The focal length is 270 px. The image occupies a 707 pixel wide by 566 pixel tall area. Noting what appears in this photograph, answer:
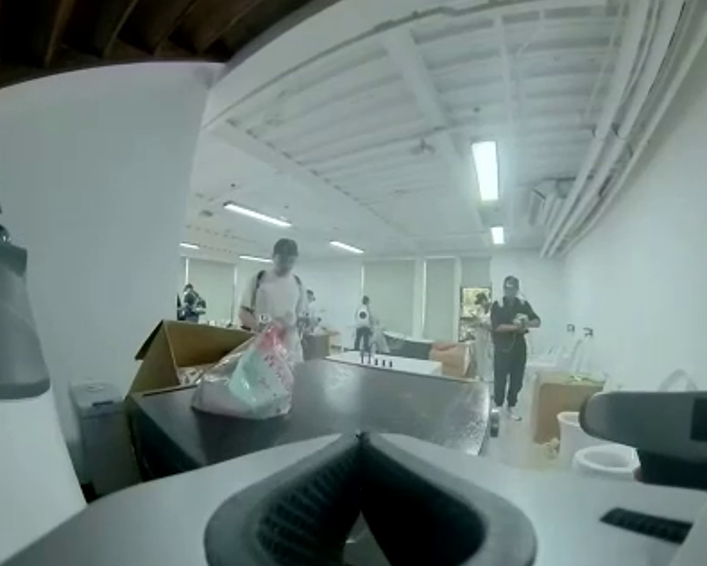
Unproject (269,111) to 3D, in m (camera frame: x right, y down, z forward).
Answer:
(-0.744, -1.529, 2.164)

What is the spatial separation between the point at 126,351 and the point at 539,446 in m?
3.680

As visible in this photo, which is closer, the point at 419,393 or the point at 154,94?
the point at 419,393

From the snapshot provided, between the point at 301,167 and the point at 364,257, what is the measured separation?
2.832 metres

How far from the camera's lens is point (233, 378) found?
369 millimetres

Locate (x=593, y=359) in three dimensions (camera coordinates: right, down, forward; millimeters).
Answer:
(3302, 998, 2900)

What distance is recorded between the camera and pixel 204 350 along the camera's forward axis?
1.001m

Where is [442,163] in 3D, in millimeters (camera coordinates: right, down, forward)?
(1028, -1392, 2942)

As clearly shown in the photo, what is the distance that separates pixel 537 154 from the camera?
2.458 metres

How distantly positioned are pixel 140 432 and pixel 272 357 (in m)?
0.293

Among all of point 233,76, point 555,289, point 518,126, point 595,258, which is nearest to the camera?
point 233,76

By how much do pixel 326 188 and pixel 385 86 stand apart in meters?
1.974

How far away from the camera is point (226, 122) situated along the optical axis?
224.8 centimetres

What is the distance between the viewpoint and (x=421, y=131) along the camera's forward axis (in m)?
2.261

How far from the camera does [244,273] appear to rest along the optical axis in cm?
524.1

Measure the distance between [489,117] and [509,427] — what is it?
11.169ft

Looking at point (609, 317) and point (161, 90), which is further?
point (609, 317)

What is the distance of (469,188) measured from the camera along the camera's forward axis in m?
3.136

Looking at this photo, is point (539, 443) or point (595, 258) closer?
point (539, 443)

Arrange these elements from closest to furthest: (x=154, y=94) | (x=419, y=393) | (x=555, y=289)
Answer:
(x=419, y=393) → (x=154, y=94) → (x=555, y=289)

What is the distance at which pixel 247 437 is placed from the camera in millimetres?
335

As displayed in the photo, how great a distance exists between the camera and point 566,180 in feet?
9.242

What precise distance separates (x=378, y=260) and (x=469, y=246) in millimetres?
1853
